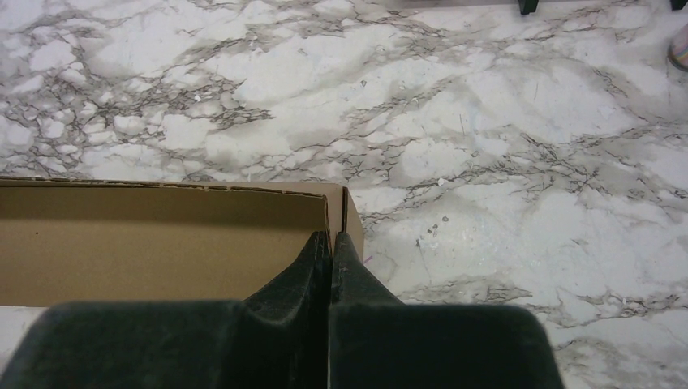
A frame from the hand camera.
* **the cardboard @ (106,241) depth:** 17 cm
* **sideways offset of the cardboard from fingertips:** 11 cm left
